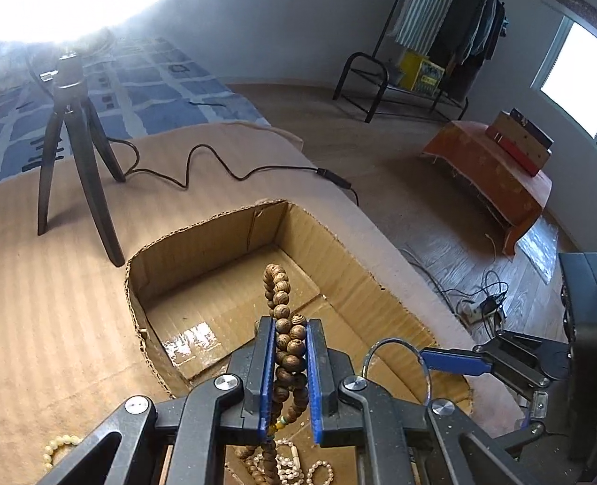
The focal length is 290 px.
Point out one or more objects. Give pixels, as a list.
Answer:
- ring-light tripod (76, 155)

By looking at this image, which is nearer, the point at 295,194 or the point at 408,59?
the point at 295,194

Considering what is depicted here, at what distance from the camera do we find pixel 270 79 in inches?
63.59

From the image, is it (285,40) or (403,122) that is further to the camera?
(403,122)

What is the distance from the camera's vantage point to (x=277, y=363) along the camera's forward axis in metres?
0.111

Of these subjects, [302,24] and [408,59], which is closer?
[302,24]

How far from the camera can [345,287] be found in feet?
0.857

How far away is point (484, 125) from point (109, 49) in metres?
2.076

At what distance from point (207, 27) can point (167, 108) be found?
1.080 metres

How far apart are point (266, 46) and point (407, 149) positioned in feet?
3.349

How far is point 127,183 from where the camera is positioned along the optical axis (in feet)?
1.049

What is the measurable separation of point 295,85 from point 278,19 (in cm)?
51.0

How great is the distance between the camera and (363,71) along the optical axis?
1591 mm

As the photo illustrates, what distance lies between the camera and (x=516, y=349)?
0.512ft

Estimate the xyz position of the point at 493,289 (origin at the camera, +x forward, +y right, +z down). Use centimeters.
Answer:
(92.8, 75.7, 17.2)

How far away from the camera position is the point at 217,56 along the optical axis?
130.5cm

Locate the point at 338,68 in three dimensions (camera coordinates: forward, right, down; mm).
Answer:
(1805, 297, -1256)

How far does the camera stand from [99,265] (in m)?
0.237
